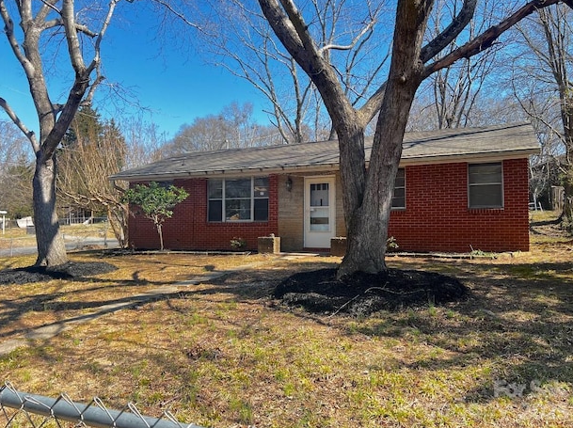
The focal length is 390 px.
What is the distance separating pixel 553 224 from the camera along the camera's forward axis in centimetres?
1805

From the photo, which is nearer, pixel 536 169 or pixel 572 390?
pixel 572 390

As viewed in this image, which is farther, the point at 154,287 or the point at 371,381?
the point at 154,287

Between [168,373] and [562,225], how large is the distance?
18226mm

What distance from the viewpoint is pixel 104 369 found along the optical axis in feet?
11.4

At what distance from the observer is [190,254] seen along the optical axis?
1269cm

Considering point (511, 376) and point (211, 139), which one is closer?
point (511, 376)

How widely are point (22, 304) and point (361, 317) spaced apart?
202 inches

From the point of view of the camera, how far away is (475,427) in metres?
2.38

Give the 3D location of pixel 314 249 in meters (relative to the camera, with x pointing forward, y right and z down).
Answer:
(12.21, 0.90, 1.13)

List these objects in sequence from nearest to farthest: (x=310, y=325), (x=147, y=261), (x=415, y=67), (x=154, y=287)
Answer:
(x=310, y=325), (x=415, y=67), (x=154, y=287), (x=147, y=261)

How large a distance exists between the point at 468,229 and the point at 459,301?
20.4 ft

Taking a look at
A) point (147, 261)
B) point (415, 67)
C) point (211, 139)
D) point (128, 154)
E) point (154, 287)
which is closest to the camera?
point (415, 67)

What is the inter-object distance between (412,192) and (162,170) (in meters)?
8.82

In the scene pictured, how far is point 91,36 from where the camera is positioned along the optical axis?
9.13 m

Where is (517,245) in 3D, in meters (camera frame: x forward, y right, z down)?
(9.98, 6.01, 0.83)

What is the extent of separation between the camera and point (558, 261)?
318 inches

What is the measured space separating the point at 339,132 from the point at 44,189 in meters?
6.58

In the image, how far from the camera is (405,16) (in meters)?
4.84

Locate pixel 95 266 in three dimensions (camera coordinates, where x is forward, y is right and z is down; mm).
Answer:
(8824, -4348, 1198)

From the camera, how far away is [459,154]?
9.97 meters

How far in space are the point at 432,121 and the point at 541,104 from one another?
37.8 feet

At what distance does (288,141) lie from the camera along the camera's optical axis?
28.8 meters
